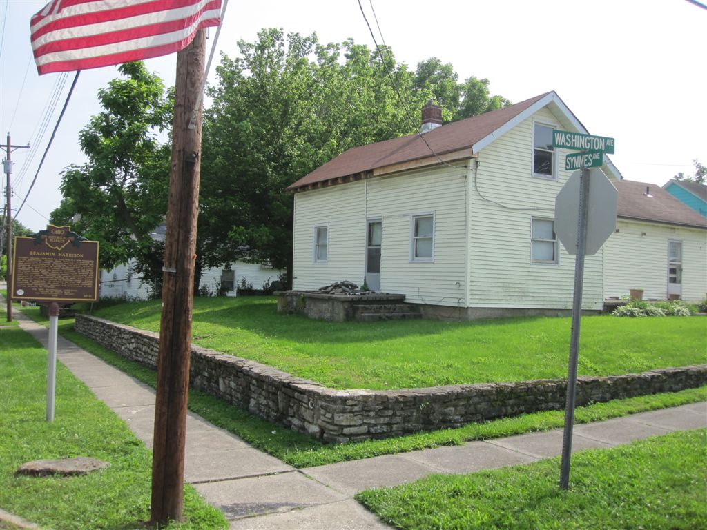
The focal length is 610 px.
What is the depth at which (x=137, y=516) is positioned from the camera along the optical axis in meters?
4.81

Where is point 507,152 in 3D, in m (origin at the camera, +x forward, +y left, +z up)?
(15.75, -3.94, 2.88)

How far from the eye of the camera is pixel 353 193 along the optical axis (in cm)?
1895

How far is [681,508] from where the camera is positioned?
456cm

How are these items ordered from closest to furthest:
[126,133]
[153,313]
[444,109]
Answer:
1. [153,313]
2. [126,133]
3. [444,109]

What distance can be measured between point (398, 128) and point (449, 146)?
14603mm

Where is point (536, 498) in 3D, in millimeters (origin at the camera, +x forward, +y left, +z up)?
(4961, -1476, -1888)

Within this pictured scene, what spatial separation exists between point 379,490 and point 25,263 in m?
6.17

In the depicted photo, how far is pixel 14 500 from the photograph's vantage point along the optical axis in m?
5.04

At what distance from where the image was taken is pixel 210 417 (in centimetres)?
867

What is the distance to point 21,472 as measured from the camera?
569 cm

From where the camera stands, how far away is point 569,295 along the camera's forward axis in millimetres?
16828

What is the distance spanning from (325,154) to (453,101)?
21578mm

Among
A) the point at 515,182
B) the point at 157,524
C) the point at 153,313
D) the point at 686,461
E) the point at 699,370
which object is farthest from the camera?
the point at 153,313

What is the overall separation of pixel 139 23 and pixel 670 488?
5810 millimetres

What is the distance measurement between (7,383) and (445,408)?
25.9ft

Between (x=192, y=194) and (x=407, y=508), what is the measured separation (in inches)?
120

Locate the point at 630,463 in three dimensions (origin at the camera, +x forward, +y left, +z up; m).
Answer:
(5.78, -2.60, -1.87)

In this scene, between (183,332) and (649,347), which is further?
(649,347)

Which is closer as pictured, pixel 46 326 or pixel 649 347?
pixel 649 347

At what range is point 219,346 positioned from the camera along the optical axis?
39.1 ft

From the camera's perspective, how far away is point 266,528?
15.5 ft

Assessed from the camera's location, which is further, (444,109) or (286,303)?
(444,109)
